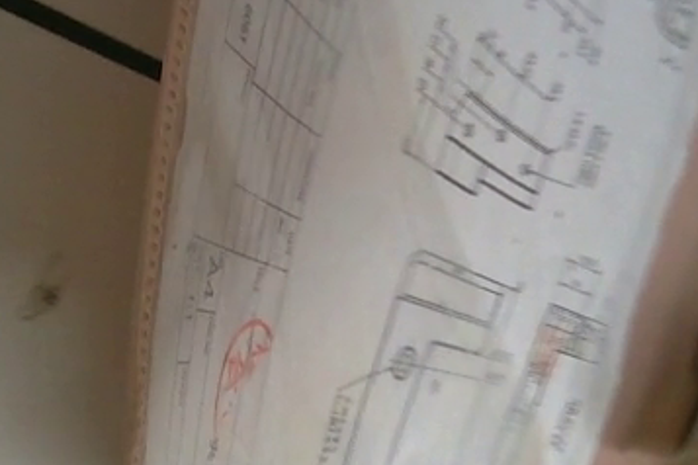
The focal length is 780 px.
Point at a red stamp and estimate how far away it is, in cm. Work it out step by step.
Location: (251, 340)
Endpoints: (215, 400), (264, 323)
Size in pixels = sqrt((264 - 215)**2 + (400 - 323)**2) = 91 px
Actual size ~ 1.9 cm
Distance = focal length * actual size / size in pixels = 780 * 1.9 / 91 = 16.3 cm
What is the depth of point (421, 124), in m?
0.183
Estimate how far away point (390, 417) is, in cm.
19.6
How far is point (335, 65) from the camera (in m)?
0.165
